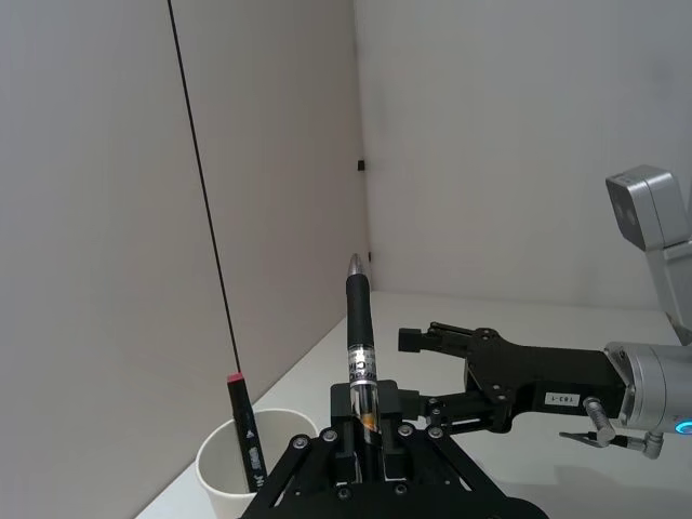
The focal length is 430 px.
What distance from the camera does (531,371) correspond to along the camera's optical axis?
28.6 centimetres

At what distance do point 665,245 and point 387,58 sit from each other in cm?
58.0

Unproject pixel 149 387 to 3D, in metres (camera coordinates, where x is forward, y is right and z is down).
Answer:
(0.397, -0.186, 0.126)

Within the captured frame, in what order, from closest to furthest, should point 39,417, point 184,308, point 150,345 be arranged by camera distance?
1. point 39,417
2. point 150,345
3. point 184,308

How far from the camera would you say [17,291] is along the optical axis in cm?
29.3

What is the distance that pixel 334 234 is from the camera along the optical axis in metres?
0.72

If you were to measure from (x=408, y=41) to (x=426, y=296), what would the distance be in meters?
0.45

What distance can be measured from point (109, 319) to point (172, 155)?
0.16m

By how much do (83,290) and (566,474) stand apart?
46.6cm

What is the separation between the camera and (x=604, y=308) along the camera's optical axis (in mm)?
718

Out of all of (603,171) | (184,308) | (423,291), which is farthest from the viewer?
(423,291)

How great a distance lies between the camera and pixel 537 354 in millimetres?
304

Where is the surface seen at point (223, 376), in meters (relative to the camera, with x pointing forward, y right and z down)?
(0.491, -0.144, 0.143)

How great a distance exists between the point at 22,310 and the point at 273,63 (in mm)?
394

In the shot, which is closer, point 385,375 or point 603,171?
point 385,375

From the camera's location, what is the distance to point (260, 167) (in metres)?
0.54

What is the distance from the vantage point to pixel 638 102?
0.60 metres

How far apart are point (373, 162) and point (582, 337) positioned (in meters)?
0.45

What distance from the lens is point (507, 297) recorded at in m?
0.77

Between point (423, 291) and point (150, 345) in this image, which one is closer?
point (150, 345)

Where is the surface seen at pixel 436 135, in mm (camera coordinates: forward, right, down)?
(724, 151, -199)

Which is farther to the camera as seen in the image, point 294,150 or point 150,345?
point 294,150

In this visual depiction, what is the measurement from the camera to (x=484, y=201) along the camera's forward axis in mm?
728
